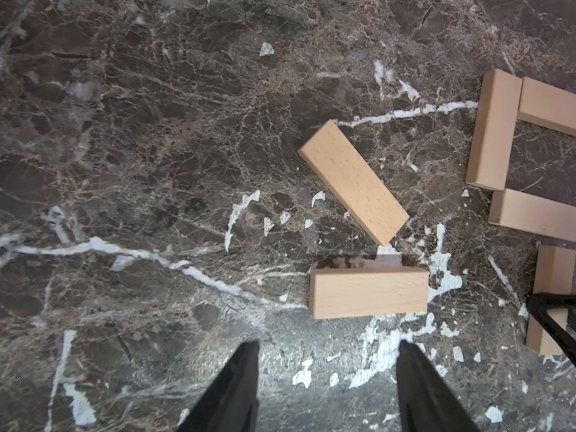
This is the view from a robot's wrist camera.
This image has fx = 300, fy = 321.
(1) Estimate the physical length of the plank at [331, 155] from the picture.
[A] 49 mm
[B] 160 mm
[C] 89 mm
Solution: C
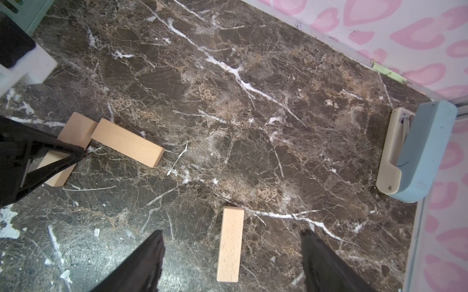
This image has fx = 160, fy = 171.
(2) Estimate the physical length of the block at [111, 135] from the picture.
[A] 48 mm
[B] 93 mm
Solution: B
